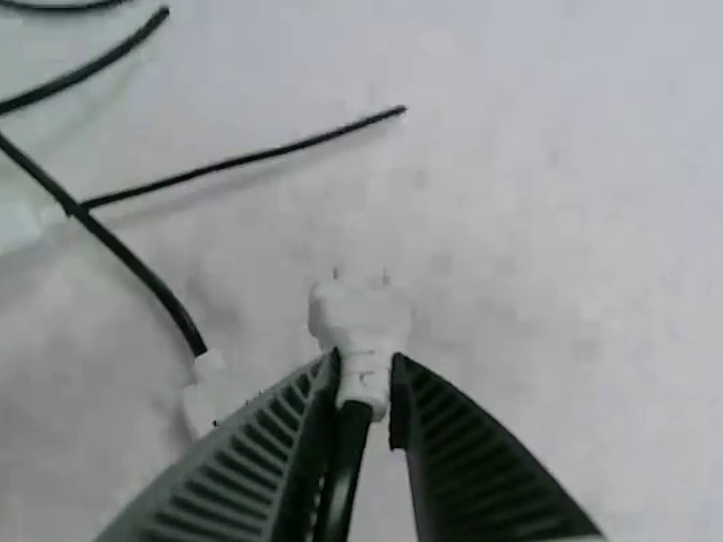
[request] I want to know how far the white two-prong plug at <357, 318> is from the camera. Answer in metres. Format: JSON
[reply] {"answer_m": 0.135}
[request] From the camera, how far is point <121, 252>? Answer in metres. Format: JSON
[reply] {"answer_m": 0.220}
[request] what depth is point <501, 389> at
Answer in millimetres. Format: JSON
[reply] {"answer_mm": 230}
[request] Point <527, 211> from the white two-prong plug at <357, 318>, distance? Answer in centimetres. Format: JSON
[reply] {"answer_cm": 12.7}
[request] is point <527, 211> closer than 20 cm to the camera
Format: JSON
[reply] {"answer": false}
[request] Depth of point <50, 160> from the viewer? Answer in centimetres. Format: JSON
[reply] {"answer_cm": 22.2}
